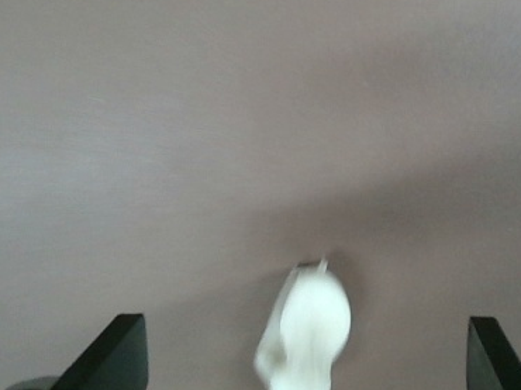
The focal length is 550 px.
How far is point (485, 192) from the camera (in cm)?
29.4
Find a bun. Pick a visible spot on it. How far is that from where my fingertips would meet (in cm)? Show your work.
Where the fingertips would meet: pixel (306, 348), depth ≈ 16.4 cm
Bun: pixel (304, 341), depth ≈ 26.4 cm
Forward = object depth - fingertip depth = 26.4 - 16.4 = 10.0 cm
Right of the fingertips ≈ -0.7 cm
Down from the fingertips ≈ 3.4 cm
Straight-line distance = √(forward² + right² + down²) = √(10.0² + (-0.7)² + 3.4²) = 10.6 cm
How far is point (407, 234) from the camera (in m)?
0.292
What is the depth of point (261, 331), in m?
0.288
